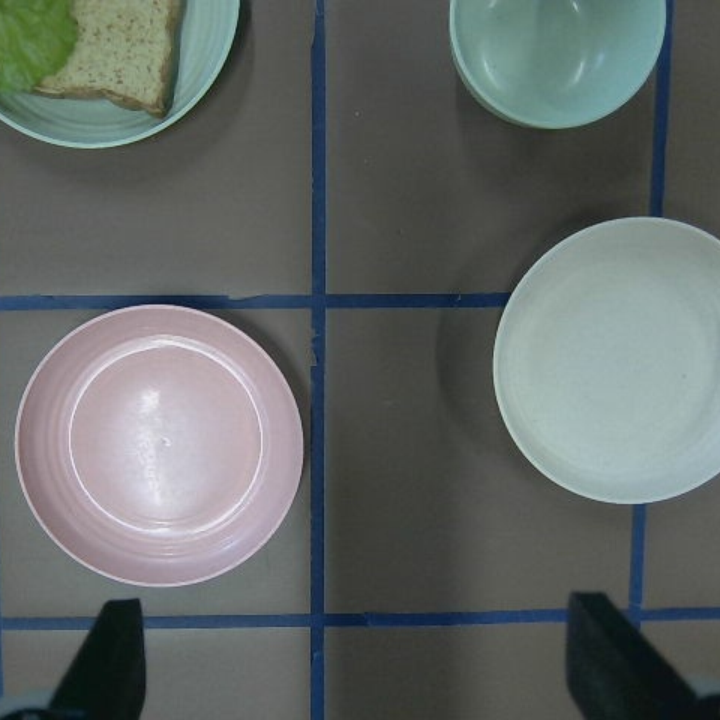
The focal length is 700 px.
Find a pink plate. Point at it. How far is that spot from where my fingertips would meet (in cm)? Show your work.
Where the fingertips would meet: at (350, 612), depth ≈ 16.0 cm
Pink plate: at (161, 426), depth ≈ 50.6 cm
Forward = object depth - fingertip depth = 50.6 - 16.0 = 34.6 cm
Right of the fingertips ≈ -11.1 cm
Down from the fingertips ≈ -1.1 cm
Straight-line distance = sqrt(forward^2 + right^2 + down^2) = sqrt(34.6^2 + (-11.1)^2 + (-1.1)^2) = 36.4 cm
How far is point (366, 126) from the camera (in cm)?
48.9
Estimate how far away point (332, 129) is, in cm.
48.9
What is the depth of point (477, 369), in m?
0.507
